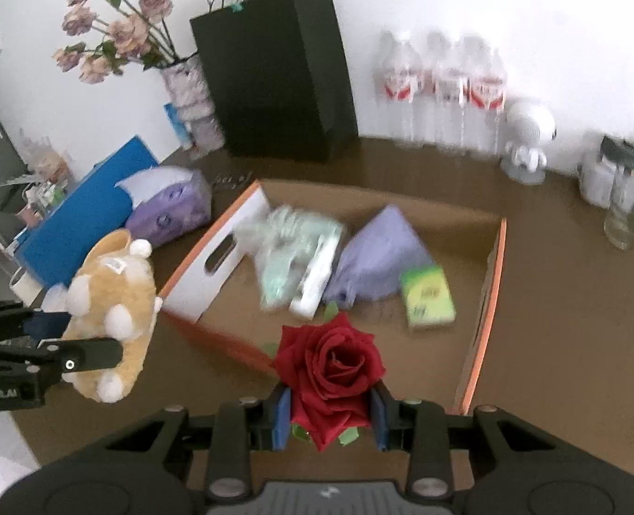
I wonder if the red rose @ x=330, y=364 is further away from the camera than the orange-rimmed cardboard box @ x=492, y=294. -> No
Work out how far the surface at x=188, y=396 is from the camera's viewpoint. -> Approximately 0.350 m
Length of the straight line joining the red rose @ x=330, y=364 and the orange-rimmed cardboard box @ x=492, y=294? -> Approximately 0.213 m
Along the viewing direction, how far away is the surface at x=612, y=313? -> Approximately 0.303 m
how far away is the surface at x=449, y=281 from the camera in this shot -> Approximately 0.383 m
